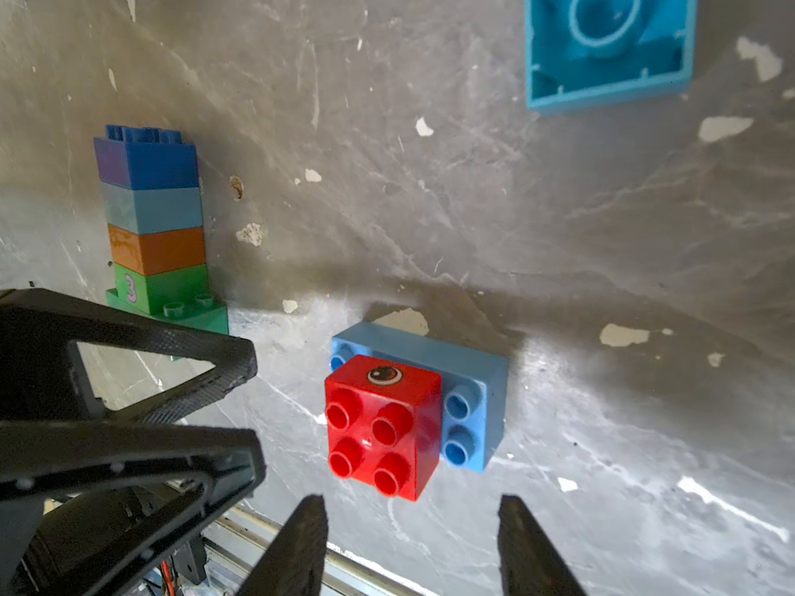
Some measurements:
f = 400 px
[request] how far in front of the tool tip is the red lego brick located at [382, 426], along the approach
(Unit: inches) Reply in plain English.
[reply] Only counting the approach direction, the red lego brick located at [382, 426] is forward of the fingertip plane by 1.0 in.
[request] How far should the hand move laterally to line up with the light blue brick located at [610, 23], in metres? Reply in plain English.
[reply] Lining my fingers up with the light blue brick located at [610, 23] takes a sideways move of 0.044 m right.
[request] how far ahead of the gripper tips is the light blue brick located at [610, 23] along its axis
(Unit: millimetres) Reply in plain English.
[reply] Along the gripper's pointing direction, the light blue brick located at [610, 23] lies ahead of the fingertips by 39 mm.
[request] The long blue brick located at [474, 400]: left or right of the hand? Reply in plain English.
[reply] Measured against the claw, the long blue brick located at [474, 400] lies right.
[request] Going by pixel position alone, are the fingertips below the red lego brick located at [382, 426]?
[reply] Yes.
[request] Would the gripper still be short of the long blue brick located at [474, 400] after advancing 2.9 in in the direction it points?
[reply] no
